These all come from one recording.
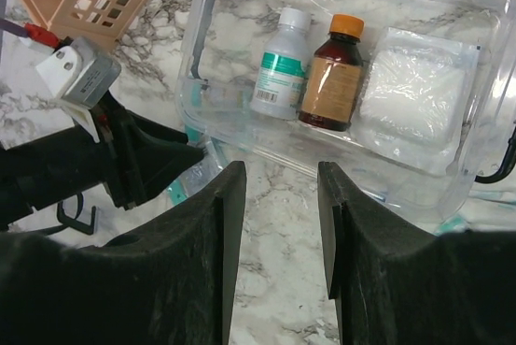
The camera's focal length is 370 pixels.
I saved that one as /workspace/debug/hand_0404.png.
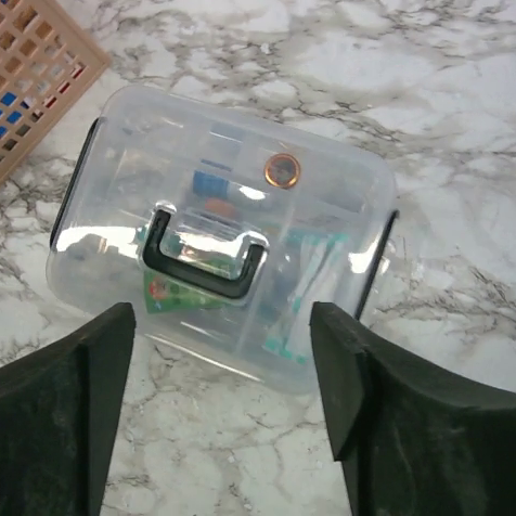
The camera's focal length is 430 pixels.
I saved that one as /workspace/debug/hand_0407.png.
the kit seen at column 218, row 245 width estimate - 221 millimeters
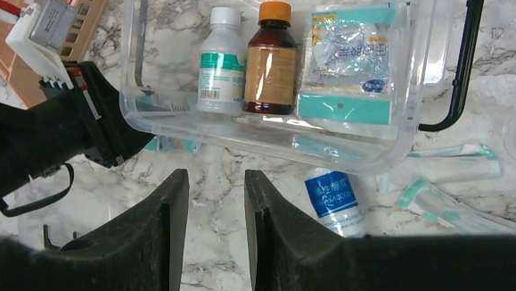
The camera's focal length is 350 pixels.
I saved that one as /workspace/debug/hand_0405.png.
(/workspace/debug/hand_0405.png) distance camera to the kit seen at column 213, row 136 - 250 millimeters
